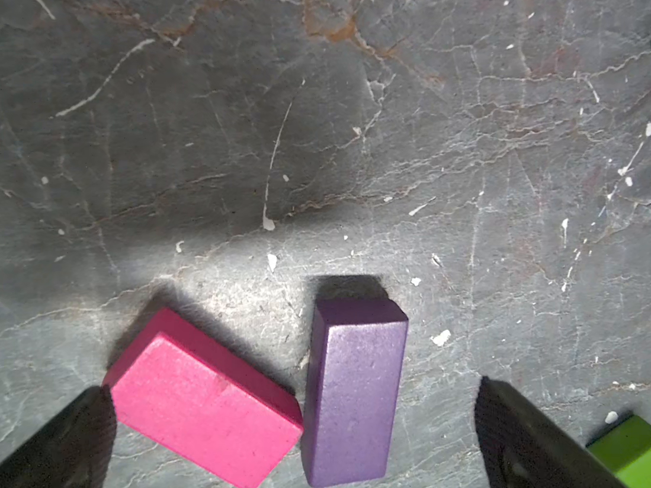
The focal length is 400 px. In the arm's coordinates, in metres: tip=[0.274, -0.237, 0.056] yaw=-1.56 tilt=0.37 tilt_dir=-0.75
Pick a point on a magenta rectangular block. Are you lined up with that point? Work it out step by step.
Magenta rectangular block: pixel (193, 398)
Spot straight below the gripper: (264, 320)
Gap right in the image: about -0.024 m
Gap up in the image: about -0.013 m
Image right, in the arm's axes = (cos(yaw), sin(yaw)) = (cos(-1.56), sin(-1.56)) = (0.011, -1.000)
Image up, in the arm's axes = (-sin(yaw), cos(yaw)) = (1.000, 0.011)
Move = gap right * image right + gap up * image up = -0.024 * (0.011, -1.000) + (-0.013) * (1.000, 0.011) = (-0.013, 0.024) m
Goal = tip + move = (0.274, -0.237) + (-0.013, 0.024) = (0.261, -0.213) m
Distance to move = sqrt((-0.013)^2 + 0.024^2) = 0.027 m
Lined up (within 0.02 m)? 0.027 >= 0.02, so no
